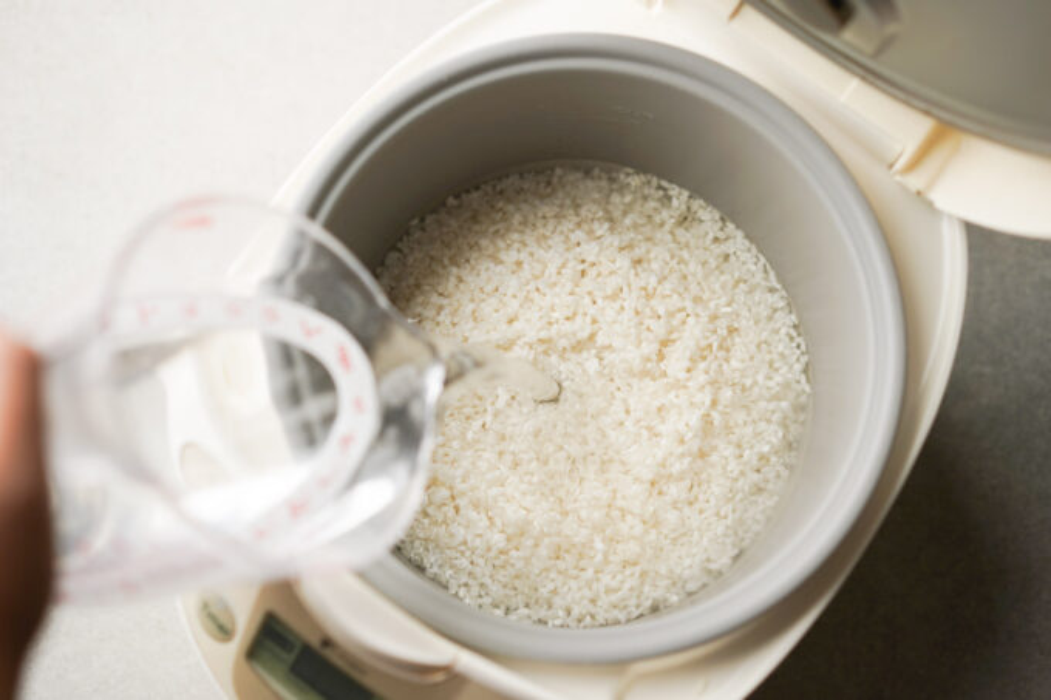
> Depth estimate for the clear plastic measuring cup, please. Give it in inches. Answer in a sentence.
The depth is 16.6 in.
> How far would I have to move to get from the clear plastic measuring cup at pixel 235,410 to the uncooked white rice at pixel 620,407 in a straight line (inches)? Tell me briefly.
Looks like 6.5 in.
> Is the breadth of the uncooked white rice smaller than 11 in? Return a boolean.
True
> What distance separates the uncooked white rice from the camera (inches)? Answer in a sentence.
The depth is 20.2 in.
